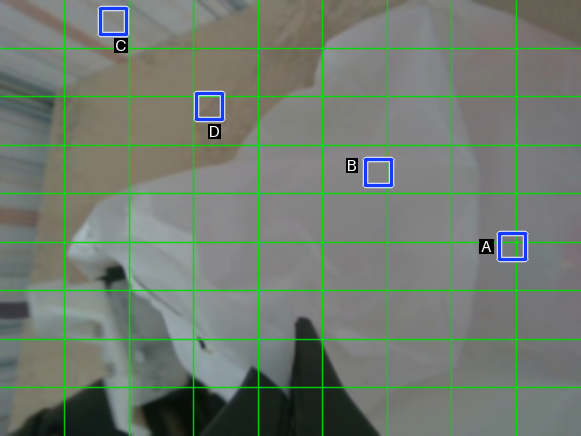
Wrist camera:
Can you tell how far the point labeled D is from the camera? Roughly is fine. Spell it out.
four hundred sixty-nine millimetres
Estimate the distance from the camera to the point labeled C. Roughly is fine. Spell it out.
five hundred four millimetres
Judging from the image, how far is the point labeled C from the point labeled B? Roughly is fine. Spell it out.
four hundred forty-eight millimetres
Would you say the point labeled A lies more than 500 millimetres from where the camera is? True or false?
false
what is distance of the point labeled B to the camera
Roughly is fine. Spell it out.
three hundred sixteen millimetres
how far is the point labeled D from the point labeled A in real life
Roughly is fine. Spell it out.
three hundred seventy-nine millimetres
